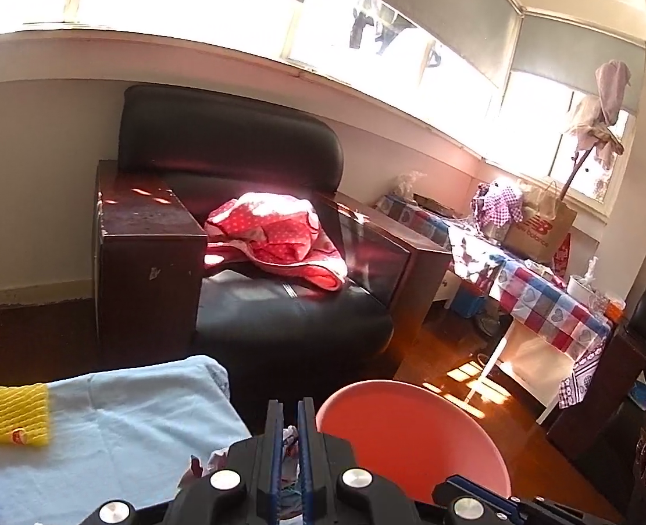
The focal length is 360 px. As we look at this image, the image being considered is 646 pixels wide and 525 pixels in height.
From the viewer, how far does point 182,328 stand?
2.014 ft

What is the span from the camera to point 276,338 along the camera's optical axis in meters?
0.745

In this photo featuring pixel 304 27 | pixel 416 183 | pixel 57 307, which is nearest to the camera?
pixel 57 307

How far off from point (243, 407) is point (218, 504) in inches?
29.95

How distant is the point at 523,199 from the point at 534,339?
28.25 inches

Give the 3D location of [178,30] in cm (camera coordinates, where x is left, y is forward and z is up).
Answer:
(47.0, 99.5, 84.2)

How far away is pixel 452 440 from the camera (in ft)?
1.233

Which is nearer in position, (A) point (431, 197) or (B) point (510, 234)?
(B) point (510, 234)

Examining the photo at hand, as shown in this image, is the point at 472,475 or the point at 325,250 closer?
the point at 472,475

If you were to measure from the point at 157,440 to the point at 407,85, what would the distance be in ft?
6.263

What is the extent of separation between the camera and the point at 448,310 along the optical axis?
2.109 metres

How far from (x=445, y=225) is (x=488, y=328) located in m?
0.770

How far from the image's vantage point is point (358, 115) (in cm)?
149.2

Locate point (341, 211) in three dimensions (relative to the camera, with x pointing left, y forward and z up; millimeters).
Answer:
(-58, 1138, 164)

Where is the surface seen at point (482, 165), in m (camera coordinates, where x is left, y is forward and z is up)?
(-1.079, 2.214, 0.688)

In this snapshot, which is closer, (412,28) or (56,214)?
(56,214)

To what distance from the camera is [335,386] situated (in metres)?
0.931

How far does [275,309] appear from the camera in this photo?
78.6 centimetres

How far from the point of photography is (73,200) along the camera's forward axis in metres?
0.984

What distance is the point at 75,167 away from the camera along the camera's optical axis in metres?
0.938

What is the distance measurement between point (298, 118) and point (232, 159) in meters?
0.320

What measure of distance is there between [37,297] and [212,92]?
3.169 ft

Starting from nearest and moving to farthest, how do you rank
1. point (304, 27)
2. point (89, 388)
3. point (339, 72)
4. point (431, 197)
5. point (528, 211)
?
point (89, 388) < point (304, 27) < point (339, 72) < point (528, 211) < point (431, 197)
